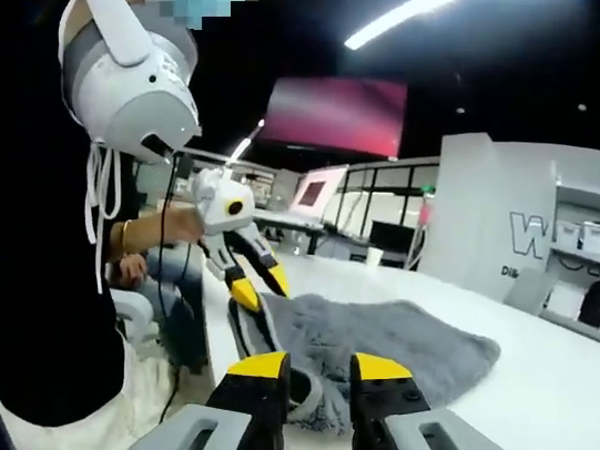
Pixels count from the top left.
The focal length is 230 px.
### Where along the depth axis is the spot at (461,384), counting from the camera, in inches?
Roughly 6.7 in from the viewpoint.

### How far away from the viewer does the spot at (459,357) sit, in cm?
21.8 cm or so.

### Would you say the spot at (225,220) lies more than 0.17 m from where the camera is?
yes

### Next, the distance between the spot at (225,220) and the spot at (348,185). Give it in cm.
I'd say 539.3 cm.

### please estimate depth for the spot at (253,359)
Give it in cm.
Close to 9.0 cm.

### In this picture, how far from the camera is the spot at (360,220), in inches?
Estimated at 191.8 in.

